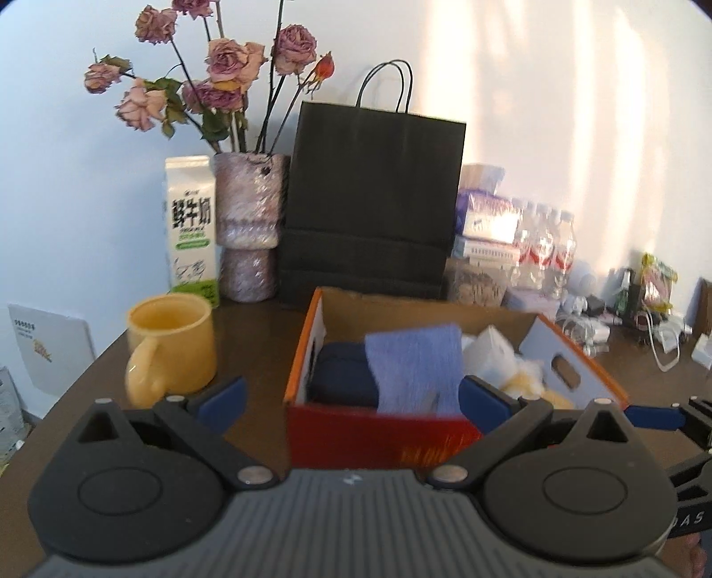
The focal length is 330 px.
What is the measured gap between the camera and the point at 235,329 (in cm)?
44.6

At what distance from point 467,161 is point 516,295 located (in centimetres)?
26.4

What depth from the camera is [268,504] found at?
4.9 centimetres

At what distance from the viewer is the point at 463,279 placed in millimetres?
524

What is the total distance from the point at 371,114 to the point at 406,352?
0.35 metres

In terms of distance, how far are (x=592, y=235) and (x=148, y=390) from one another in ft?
2.81

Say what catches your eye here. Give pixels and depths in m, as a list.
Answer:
- dark blue pouch (340, 379): 0.296 m
- black paper bag (370, 200): 0.482 m
- milk carton (192, 228): 0.430 m
- yellow mug (171, 350): 0.278 m
- lilac cloth (414, 365): 0.315 m
- open cardboard box (383, 430): 0.224 m

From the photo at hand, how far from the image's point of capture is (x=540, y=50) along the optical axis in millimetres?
468

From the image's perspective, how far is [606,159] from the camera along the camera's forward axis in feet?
1.82

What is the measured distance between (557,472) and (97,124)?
849 millimetres

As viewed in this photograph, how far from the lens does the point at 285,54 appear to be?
33.0 cm

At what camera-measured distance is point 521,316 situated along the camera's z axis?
442 millimetres

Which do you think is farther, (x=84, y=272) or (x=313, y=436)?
(x=84, y=272)

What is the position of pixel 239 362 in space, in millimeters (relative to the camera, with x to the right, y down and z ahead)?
(-136, 79, 375)

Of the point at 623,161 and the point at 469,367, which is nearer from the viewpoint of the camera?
the point at 469,367

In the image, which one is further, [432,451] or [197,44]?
[197,44]

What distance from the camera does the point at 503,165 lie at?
0.56m

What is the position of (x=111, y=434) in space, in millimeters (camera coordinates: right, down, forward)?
(-71, 40, 72)
